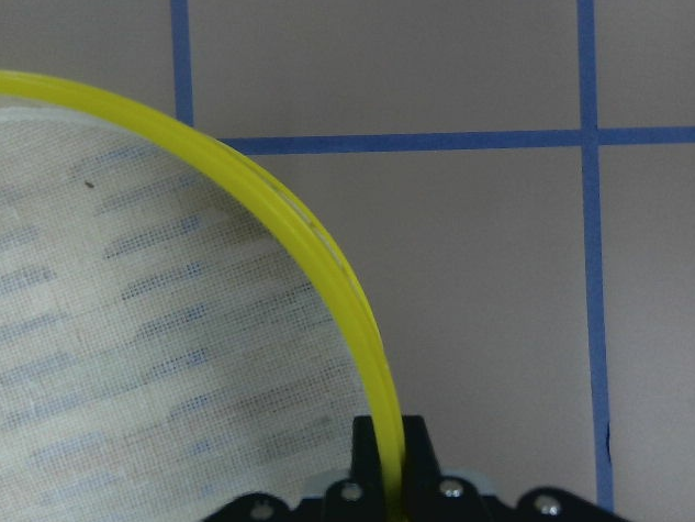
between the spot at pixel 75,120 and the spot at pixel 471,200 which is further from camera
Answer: The spot at pixel 471,200.
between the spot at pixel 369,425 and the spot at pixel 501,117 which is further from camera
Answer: The spot at pixel 501,117.
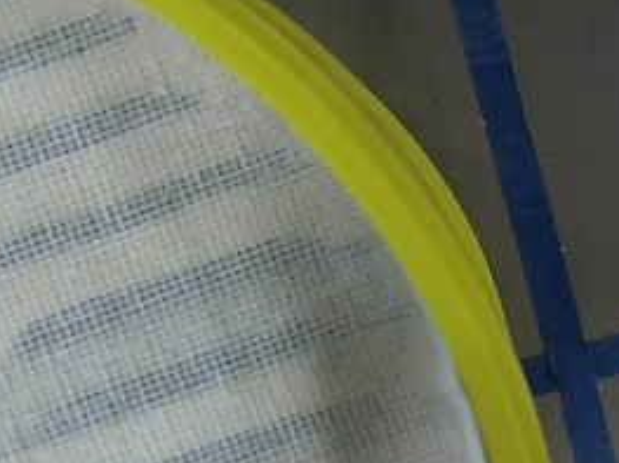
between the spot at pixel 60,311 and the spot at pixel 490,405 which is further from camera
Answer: The spot at pixel 60,311.
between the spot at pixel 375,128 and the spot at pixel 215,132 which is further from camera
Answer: The spot at pixel 215,132.
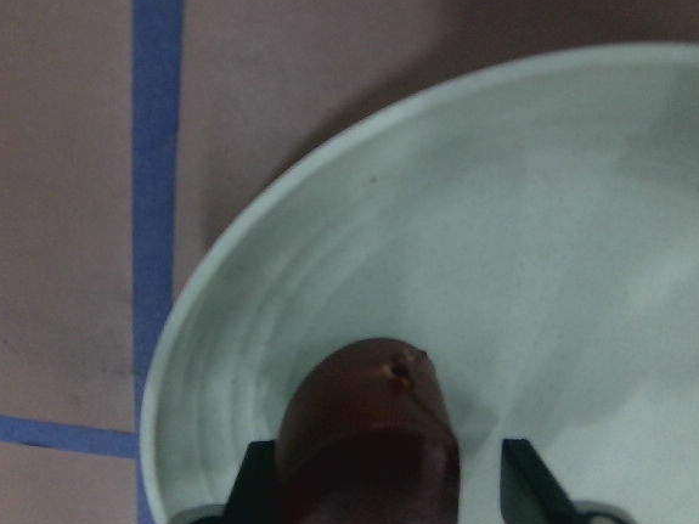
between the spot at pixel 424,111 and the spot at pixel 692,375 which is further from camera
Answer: The spot at pixel 692,375.
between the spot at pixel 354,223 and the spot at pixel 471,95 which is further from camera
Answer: The spot at pixel 354,223.
